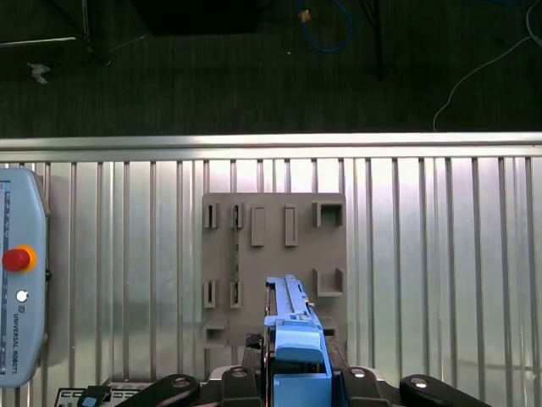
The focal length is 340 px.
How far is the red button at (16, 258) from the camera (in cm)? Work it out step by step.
Actual span ≈ 2.8 cm
Opposite edges: (16, 248), (16, 270)
Span in pixels = 270 - 248 = 22 px
Distance = focal length · actual span / span in pixels = 340 · 2.8 / 22 = 43.3 cm
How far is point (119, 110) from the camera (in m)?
1.32
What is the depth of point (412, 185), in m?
0.49
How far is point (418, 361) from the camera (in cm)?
48.6
